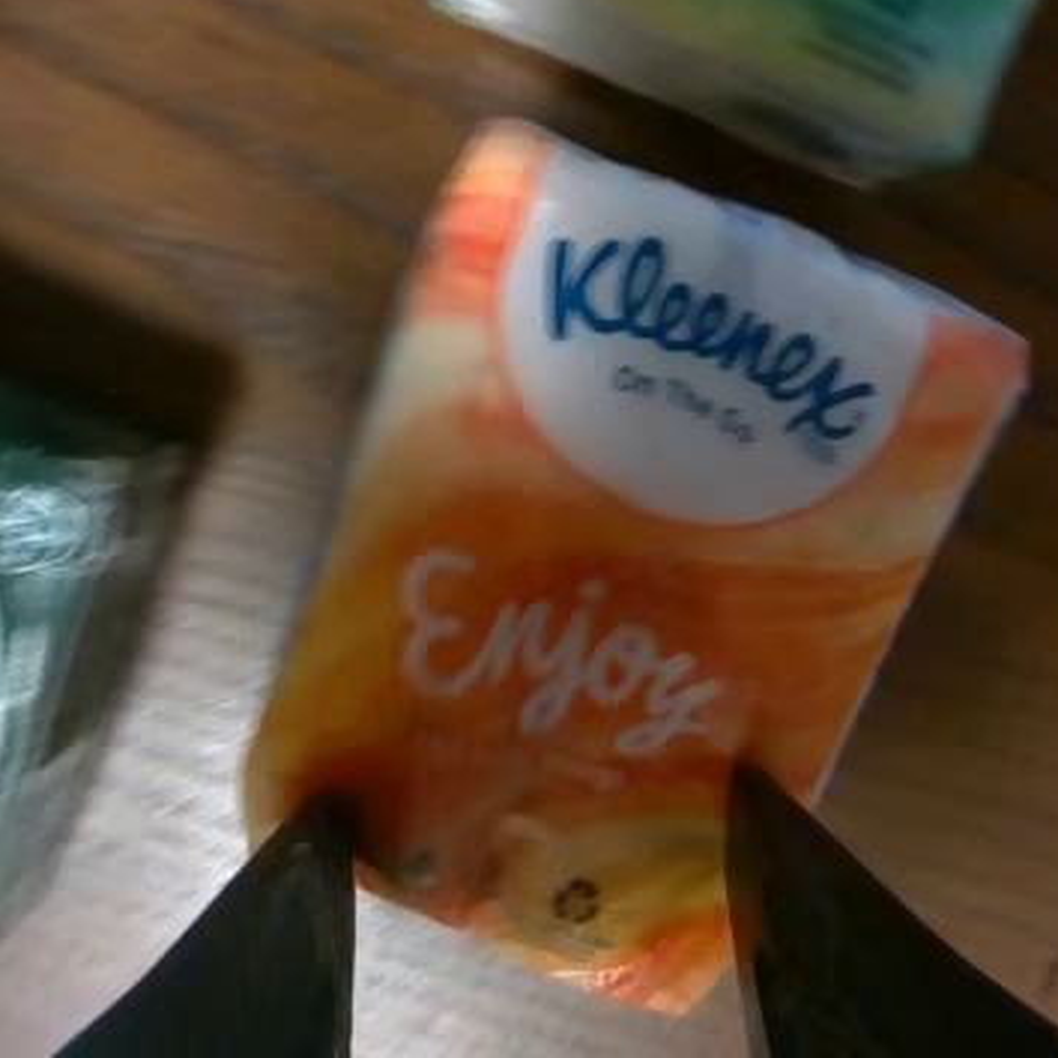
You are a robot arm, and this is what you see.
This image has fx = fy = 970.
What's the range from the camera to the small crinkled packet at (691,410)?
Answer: About 80 mm.
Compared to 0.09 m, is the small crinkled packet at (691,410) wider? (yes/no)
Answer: No
